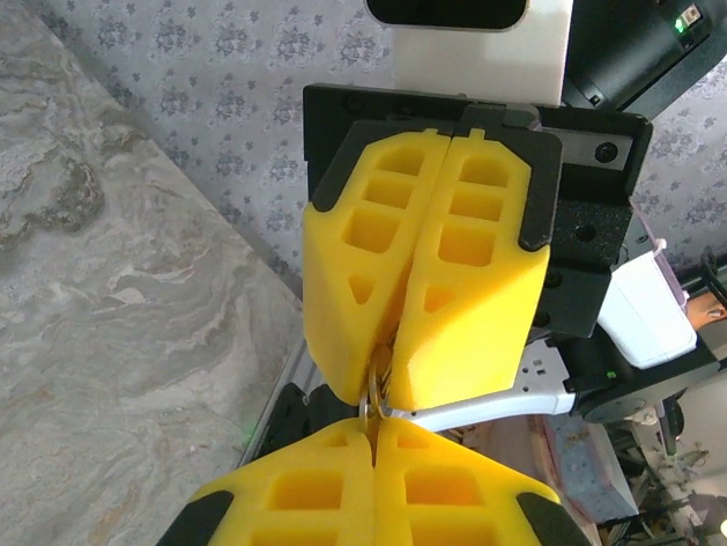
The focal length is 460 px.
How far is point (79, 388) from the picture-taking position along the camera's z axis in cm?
39.3

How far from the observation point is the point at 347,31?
0.591 m

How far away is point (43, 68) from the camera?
54.4 centimetres

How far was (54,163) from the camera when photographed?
1.601 ft

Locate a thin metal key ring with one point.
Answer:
(377,397)

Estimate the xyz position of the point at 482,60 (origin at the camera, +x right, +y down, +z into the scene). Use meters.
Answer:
(0.033, -0.058, 0.124)

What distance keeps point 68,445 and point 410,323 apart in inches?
15.81

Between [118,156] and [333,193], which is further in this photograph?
[118,156]

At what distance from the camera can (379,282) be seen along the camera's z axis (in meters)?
0.084

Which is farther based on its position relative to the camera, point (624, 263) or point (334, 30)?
point (334, 30)

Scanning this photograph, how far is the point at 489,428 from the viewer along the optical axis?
61.6 cm

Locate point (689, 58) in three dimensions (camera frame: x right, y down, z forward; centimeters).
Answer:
(13.1, -8.6, 17.9)

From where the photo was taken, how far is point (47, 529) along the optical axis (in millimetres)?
327

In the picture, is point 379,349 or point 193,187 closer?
point 379,349

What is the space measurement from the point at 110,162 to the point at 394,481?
1.978 ft

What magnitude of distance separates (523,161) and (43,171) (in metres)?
0.531

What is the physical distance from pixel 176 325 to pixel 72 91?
0.326 meters

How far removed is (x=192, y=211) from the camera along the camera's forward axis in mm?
630
